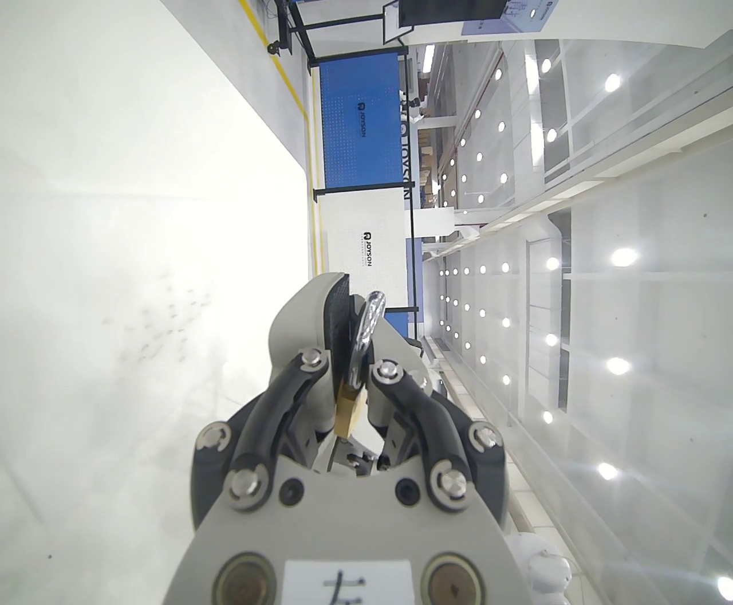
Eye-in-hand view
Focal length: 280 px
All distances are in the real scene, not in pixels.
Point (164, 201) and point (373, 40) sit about 3.523 m from each other.
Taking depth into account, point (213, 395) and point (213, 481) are 0.316 m apart.
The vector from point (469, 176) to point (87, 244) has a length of 7.522 m.
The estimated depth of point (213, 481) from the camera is 0.062 m.
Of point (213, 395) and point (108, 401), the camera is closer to point (108, 401).
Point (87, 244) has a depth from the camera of 0.181 m.
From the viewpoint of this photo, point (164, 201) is 0.250 m away.
